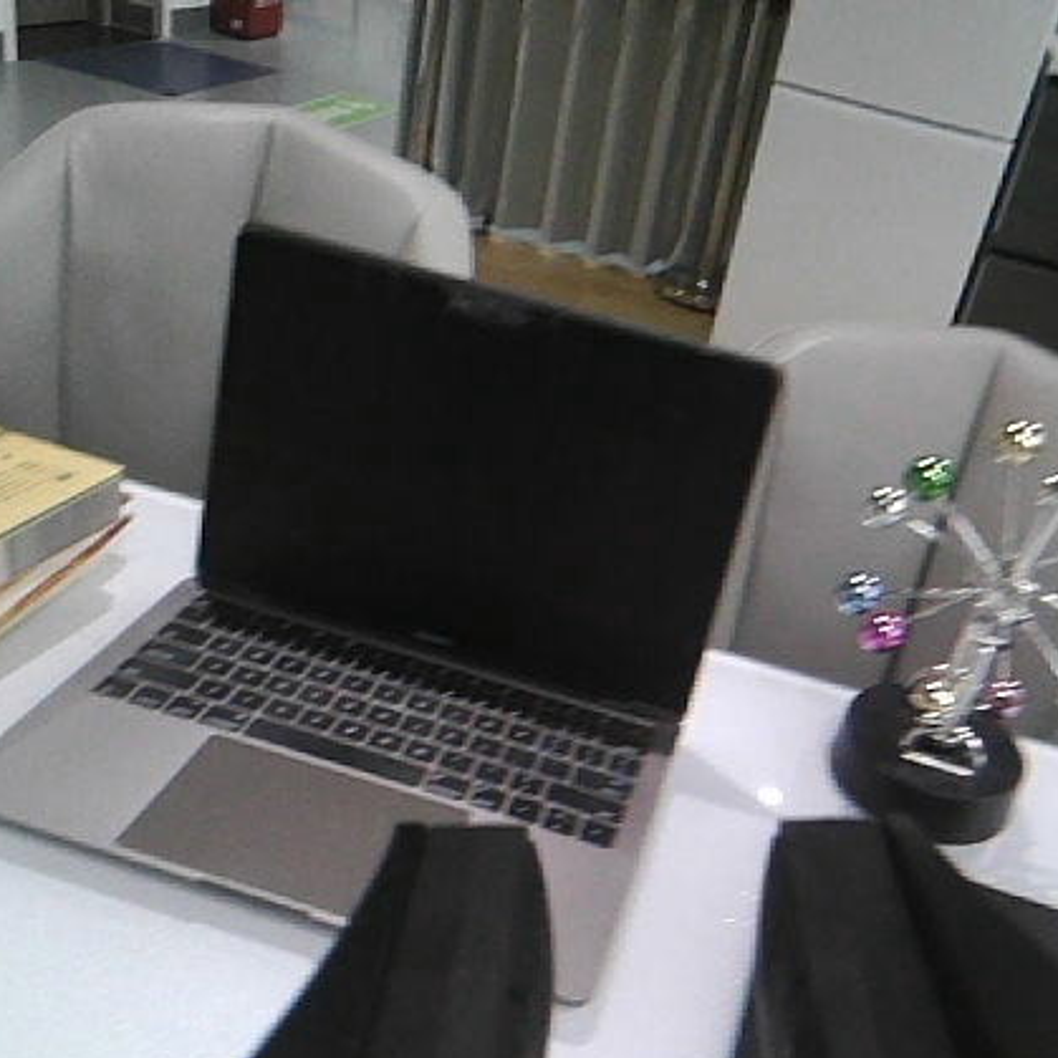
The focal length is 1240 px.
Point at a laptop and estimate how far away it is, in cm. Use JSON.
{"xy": [478, 491], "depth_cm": 67.6}
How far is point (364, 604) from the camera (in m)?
0.713
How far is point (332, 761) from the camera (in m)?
0.616
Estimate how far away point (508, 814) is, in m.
0.608
